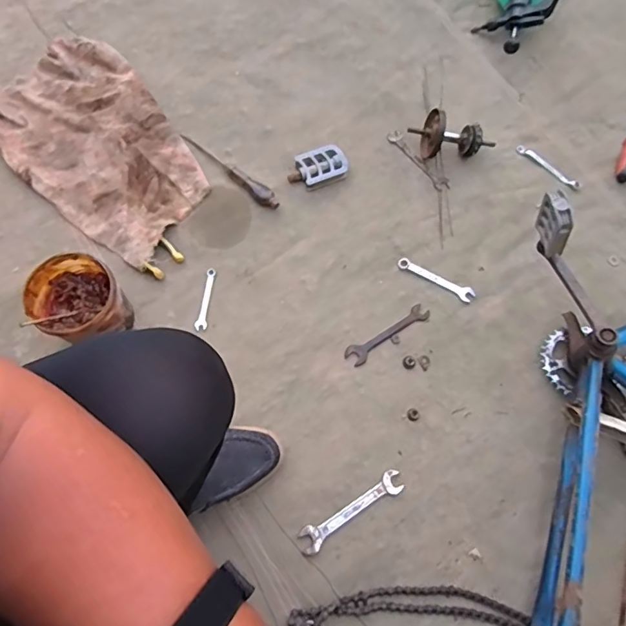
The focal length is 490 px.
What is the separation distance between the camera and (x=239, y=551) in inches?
28.03

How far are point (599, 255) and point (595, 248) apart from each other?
0.02 metres

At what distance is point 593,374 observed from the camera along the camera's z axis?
725mm

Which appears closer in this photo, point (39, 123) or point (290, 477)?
point (290, 477)

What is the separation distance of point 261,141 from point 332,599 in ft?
2.61

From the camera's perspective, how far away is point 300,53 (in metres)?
1.02

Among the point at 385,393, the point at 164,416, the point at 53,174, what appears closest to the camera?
the point at 164,416

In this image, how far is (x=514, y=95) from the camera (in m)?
1.00

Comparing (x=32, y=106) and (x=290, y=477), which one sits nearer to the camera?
(x=290, y=477)

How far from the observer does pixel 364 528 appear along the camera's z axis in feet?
2.39

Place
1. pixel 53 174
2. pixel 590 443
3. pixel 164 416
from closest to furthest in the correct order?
1. pixel 164 416
2. pixel 590 443
3. pixel 53 174

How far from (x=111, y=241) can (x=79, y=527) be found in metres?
0.71

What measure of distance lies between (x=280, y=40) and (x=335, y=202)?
1.315ft

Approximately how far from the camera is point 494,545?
72.1 centimetres

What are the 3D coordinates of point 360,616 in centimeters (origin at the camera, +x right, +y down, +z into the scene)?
(6.6, 42.5, 68.2)

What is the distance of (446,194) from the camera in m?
0.92

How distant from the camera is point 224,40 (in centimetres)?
102.6

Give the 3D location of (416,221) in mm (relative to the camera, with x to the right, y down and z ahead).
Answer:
(191, -168, 899)

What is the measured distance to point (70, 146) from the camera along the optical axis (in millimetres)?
915

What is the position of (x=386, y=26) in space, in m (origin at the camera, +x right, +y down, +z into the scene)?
(0.159, -0.619, 1.051)

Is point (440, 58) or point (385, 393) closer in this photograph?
point (385, 393)

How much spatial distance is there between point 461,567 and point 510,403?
26.4 centimetres

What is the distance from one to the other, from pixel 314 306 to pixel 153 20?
0.71 m
